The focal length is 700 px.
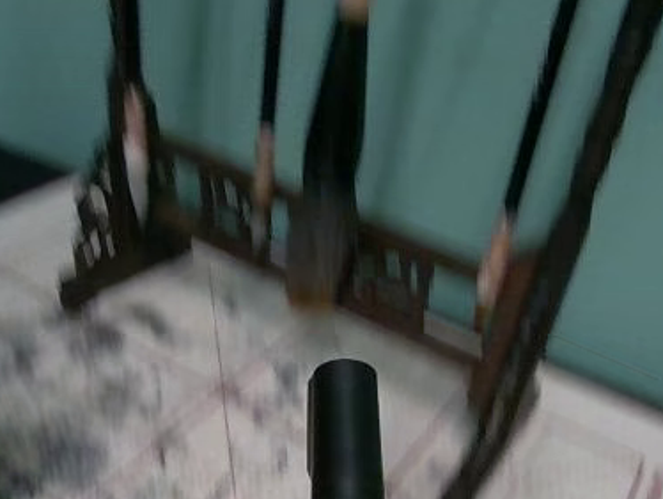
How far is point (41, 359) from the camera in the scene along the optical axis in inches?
12.36

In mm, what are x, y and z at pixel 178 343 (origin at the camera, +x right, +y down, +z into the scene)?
(-73, 45, 329)

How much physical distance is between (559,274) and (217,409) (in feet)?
0.507

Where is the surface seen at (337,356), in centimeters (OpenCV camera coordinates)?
(0.3, 5.1, 33.0)

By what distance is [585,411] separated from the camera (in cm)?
31.6

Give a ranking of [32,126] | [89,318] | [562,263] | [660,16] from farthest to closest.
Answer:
1. [32,126]
2. [89,318]
3. [562,263]
4. [660,16]

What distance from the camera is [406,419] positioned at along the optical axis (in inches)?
11.93

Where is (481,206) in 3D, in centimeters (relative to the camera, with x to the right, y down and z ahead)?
(8.9, -2.5, 42.1)

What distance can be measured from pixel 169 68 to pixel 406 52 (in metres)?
0.164

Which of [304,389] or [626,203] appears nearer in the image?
[304,389]

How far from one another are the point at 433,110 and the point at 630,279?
14.9 cm

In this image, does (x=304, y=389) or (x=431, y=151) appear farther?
(x=431, y=151)

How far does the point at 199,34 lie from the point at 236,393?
0.824 ft

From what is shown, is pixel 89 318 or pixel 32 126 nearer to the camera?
pixel 89 318

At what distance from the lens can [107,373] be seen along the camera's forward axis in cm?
31.0

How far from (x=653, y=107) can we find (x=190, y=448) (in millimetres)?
279

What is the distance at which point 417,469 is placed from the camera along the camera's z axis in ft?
0.926

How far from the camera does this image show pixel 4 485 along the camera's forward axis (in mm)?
260

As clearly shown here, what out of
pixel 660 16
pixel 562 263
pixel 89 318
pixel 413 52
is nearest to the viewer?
pixel 660 16

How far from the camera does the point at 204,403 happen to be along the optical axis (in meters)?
0.301

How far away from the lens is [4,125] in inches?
22.19

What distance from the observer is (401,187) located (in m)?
0.439

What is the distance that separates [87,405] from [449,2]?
27.4 centimetres
